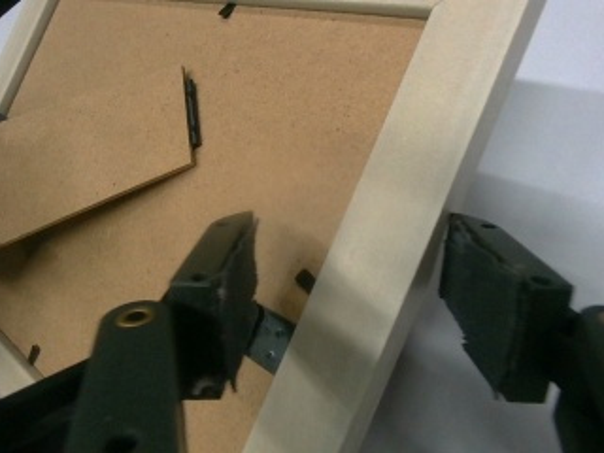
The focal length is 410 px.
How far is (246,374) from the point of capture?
0.338 feet

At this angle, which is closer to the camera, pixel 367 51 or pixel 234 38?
pixel 367 51

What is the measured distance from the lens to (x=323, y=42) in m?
0.129

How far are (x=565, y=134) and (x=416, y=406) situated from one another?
116mm

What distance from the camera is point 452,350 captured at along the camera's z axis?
12.9cm

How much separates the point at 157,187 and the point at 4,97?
0.390 feet

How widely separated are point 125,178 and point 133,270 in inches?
1.28

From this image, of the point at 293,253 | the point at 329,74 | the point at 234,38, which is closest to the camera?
the point at 293,253

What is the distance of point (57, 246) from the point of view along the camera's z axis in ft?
0.535

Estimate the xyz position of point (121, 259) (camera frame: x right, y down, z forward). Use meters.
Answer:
(-0.061, 0.011, 0.140)

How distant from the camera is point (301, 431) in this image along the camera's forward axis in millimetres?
84

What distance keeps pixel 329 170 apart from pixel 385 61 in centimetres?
4.0

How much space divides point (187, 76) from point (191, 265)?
0.337ft

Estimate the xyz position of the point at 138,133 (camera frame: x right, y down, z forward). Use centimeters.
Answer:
(-5.7, -3.3, 14.5)

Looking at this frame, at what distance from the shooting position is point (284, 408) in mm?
86

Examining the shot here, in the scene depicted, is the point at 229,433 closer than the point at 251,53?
Yes

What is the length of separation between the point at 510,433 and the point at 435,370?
0.025 metres

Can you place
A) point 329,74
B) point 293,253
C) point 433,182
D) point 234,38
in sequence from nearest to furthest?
point 433,182, point 293,253, point 329,74, point 234,38

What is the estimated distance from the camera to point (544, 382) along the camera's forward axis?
0.222 ft

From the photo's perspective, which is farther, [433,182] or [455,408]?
[455,408]

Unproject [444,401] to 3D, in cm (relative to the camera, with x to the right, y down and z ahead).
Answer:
(4.3, 5.3, 12.3)

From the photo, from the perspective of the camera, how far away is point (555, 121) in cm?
15.9

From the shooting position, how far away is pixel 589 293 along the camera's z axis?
12.4 centimetres
